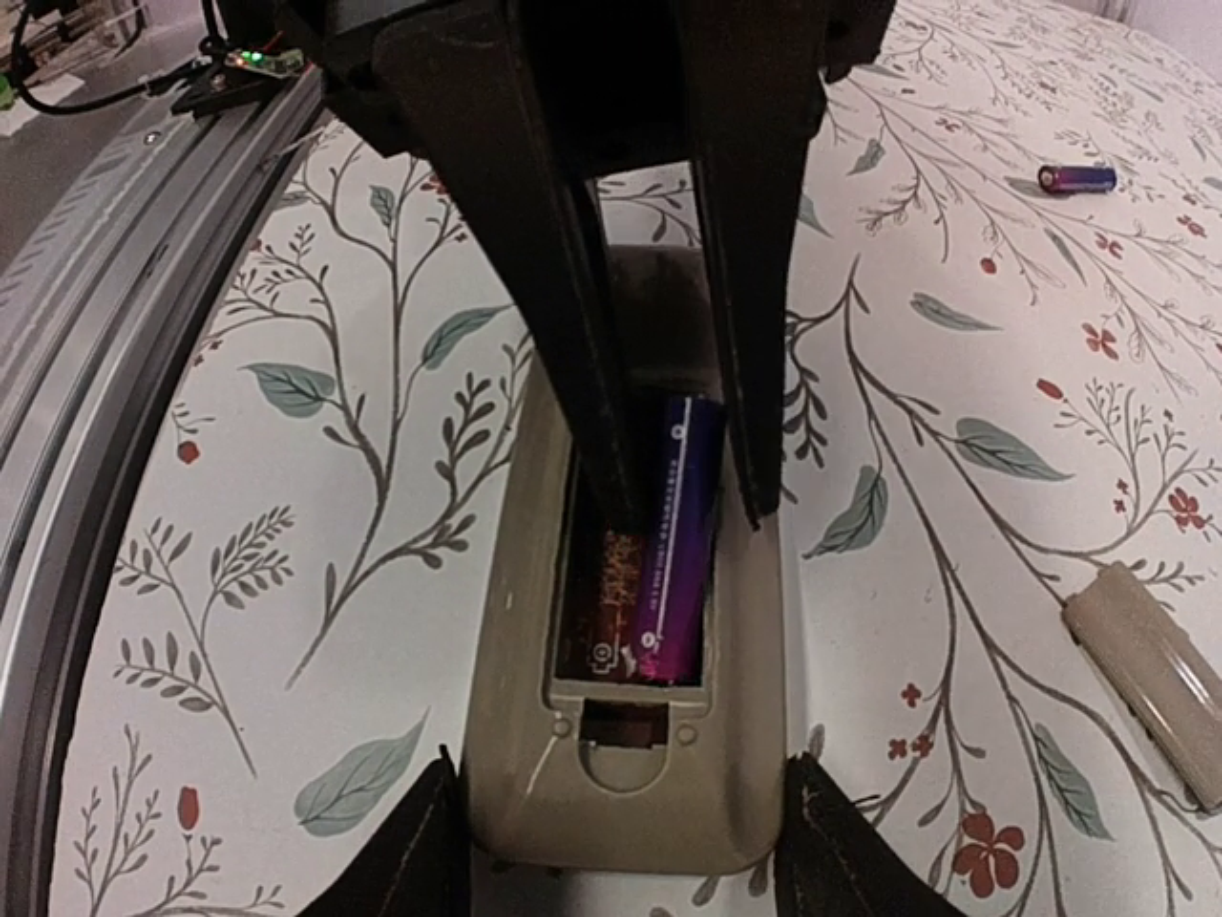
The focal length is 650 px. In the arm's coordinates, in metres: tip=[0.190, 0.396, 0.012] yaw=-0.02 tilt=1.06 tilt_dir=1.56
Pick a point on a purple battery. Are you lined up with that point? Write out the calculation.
Purple battery: at (669, 629)
Where the gripper would land if lowered vertically: (622, 787)
Error right in the picture ≈ 0.008 m
Error up in the picture ≈ 0.021 m
Picture right, in the arm's axes = (cos(yaw), sin(yaw)) = (cos(-0.02), sin(-0.02)) = (1.000, -0.020)
Picture up, in the arm's axes = (-sin(yaw), cos(yaw)) = (0.020, 1.000)
Move = error right × picture right + error up × picture up = 0.008 × (1.000, -0.020) + 0.021 × (0.020, 1.000) = (0.008, 0.021) m
Target = tip + move = (0.190, 0.396) + (0.008, 0.021) = (0.198, 0.417) m
Distance to move = √(0.008² + 0.021²) = 0.022 m
Lined up (within 0.02 m)? 0.022 ≥ 0.02, so no
